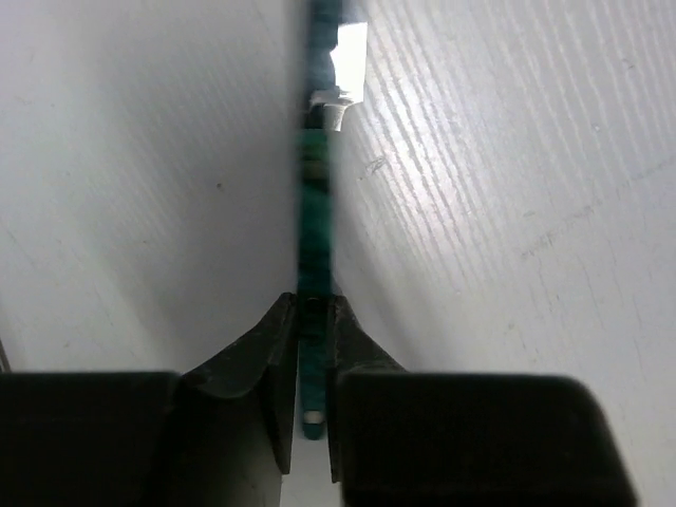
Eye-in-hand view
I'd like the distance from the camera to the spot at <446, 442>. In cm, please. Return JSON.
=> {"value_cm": 3.1}
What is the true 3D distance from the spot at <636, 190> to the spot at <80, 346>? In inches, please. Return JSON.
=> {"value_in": 8.0}
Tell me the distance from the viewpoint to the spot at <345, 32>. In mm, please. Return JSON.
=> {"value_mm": 121}
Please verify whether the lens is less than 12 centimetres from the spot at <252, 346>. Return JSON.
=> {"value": true}
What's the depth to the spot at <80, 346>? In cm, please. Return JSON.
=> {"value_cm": 15.3}
